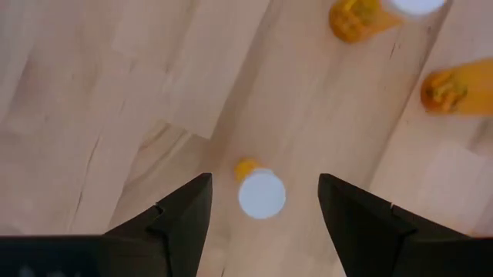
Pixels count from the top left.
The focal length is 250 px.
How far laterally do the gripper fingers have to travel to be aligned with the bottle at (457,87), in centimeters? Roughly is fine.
15cm to the right

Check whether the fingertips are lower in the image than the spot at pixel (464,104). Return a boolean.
True

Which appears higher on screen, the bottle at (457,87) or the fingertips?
The bottle at (457,87)

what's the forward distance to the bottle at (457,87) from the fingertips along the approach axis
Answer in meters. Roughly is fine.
0.09m

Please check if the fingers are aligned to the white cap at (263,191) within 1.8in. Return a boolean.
True

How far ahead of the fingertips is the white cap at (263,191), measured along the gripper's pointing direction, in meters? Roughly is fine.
0.02m

